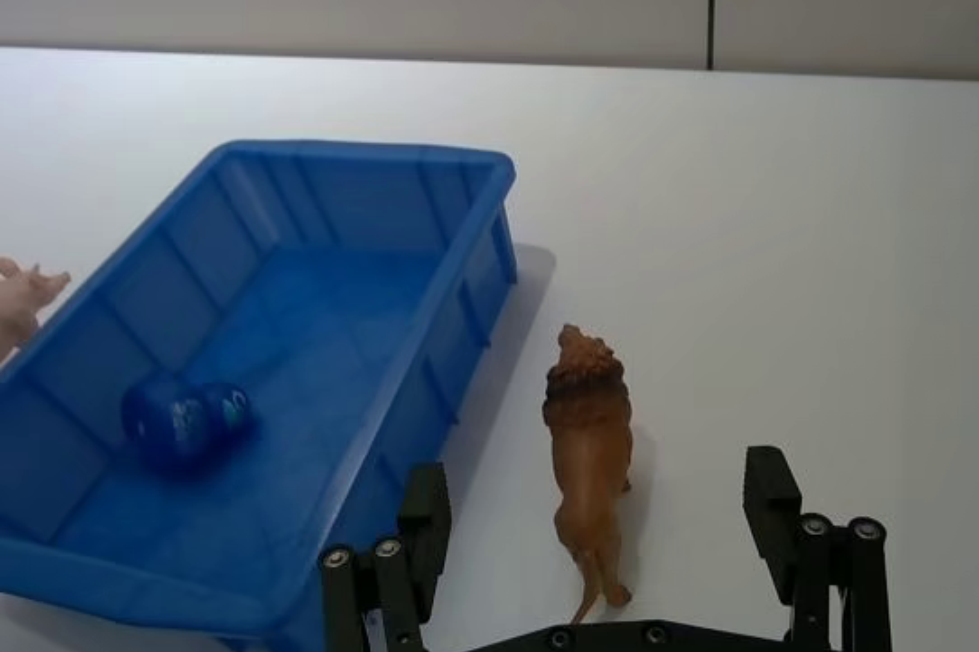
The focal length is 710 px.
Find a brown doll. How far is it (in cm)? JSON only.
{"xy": [587, 468], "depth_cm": 25.8}
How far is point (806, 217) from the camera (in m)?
0.412
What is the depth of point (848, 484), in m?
0.296
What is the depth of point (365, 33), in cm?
60.4
